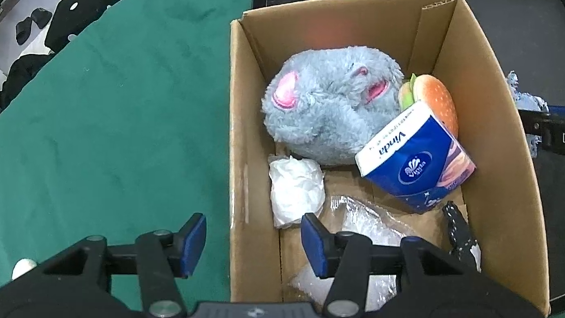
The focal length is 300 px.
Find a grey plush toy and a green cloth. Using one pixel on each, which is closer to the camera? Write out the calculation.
Grey plush toy: at (323, 107), depth ≈ 15.8 cm
Green cloth: at (115, 102), depth ≈ 33.1 cm
Comparison: 15.8 < 33.1
Closer: grey plush toy
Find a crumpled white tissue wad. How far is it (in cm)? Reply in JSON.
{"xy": [295, 193], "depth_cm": 18.5}
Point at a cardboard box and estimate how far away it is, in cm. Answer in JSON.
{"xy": [494, 146], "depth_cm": 13.5}
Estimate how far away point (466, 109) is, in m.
0.167
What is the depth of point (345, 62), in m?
0.157
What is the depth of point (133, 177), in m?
0.287
